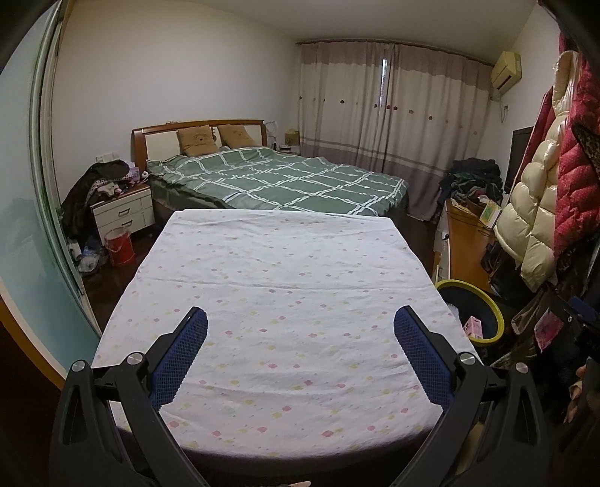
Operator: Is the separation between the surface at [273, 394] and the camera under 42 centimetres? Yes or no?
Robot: yes
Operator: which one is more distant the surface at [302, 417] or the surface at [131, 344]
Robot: the surface at [131, 344]
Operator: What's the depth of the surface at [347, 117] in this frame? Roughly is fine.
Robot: 295 centimetres
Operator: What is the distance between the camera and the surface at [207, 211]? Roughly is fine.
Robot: 60 centimetres
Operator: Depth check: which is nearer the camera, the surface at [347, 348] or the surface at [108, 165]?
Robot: the surface at [347, 348]
